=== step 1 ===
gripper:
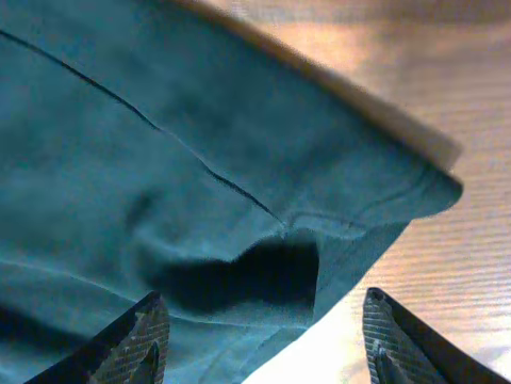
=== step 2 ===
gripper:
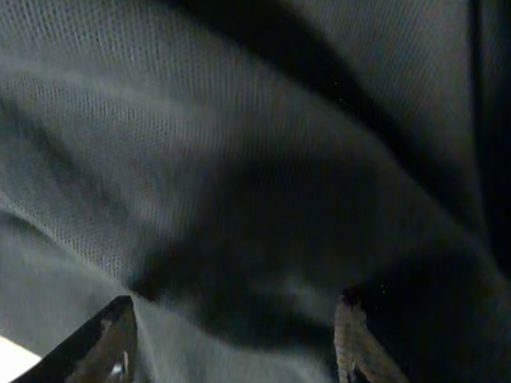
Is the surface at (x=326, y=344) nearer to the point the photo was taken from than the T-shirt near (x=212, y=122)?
no
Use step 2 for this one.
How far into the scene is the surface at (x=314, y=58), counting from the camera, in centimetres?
Depth: 8.2 centimeters.
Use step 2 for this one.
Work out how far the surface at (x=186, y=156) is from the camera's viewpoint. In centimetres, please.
I'd say 8.7 centimeters.
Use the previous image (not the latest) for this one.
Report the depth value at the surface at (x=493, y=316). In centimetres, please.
20.3 centimeters, roughly.
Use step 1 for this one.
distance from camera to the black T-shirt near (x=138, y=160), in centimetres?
That's 15.5 centimeters.
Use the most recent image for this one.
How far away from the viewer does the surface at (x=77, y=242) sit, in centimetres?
The depth is 9.5 centimeters.
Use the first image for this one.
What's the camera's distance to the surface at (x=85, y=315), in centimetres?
The depth is 20.4 centimeters.
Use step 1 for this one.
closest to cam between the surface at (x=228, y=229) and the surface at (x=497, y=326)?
Looks like the surface at (x=228, y=229).
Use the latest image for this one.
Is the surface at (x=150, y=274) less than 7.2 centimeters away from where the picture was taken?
no
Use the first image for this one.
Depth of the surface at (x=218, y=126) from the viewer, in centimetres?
Estimated at 14.5 centimeters.
